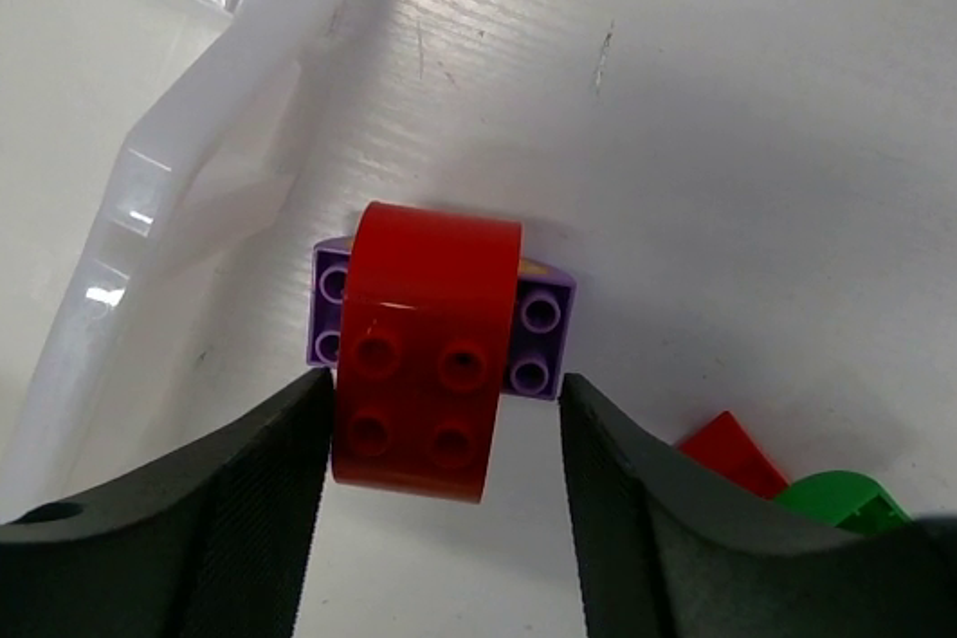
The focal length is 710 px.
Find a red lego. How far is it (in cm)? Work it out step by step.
Location: (428, 305)
Edges: (403, 489), (441, 213)
Size in the image = sqrt((441 - 403)^2 + (489 - 213)^2) = 279 px
Real size ≈ 5.6 cm
Depth = focal length * real size / size in the image = 710 * 5.6 / 279 = 14.3 cm
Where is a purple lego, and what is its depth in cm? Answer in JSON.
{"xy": [543, 305], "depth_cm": 16.9}
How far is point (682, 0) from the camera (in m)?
0.163
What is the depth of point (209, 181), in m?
0.121
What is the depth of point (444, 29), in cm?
16.8
